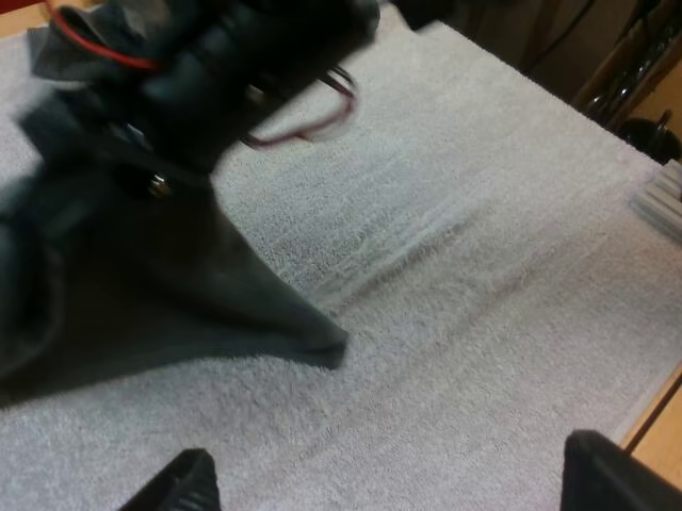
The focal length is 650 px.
The distance from the camera to the point at (506, 94) is 61.2 cm.
The camera is separated from the point at (282, 176) by 51.2 cm.
The distance from the camera to the point at (347, 442) is 40.3 cm.
The camera depth at the point at (166, 315) is 40.4 cm.
Taking depth into account, the point at (52, 235) and the point at (444, 378) are 25.6 cm apart.
From the point at (311, 490) to the point at (282, 176) it is 24.2 cm.
The distance from the camera to the point at (52, 235) is 31.1 cm.
Seen from the camera, the point at (311, 490) lies at a depth of 38.5 cm.
